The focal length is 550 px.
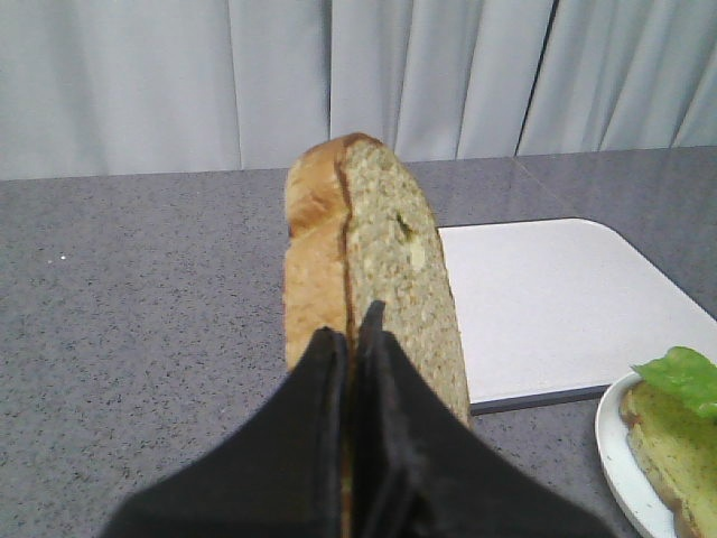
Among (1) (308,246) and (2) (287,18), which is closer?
(1) (308,246)

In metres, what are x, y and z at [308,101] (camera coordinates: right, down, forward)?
(-0.063, -0.176, 0.680)

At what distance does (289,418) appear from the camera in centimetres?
7.7

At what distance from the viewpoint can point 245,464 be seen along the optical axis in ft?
0.207

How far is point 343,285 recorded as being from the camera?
0.407 ft

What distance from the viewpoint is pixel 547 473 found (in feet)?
1.187

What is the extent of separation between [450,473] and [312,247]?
7.8 cm

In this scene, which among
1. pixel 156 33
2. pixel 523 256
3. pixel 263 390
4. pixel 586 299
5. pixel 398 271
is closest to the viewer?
pixel 398 271

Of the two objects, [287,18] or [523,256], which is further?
[287,18]

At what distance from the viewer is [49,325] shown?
45.3cm

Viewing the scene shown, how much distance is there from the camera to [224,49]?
2.047 ft

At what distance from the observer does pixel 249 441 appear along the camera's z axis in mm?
70

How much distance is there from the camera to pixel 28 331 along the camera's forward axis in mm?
447

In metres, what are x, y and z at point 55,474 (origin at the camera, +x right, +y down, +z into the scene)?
(-0.188, 0.143, 0.343)

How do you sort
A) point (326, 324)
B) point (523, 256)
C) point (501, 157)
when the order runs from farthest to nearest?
point (501, 157)
point (523, 256)
point (326, 324)

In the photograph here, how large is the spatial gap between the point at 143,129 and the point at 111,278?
0.228m

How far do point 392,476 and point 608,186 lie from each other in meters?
0.746

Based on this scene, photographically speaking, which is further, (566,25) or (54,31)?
(566,25)

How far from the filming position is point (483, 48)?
70.1cm

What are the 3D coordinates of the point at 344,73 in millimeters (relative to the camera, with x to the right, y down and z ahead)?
(-18, -207, 667)

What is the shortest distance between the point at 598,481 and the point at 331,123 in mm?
497

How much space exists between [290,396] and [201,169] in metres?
0.656

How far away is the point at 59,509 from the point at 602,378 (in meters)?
0.382
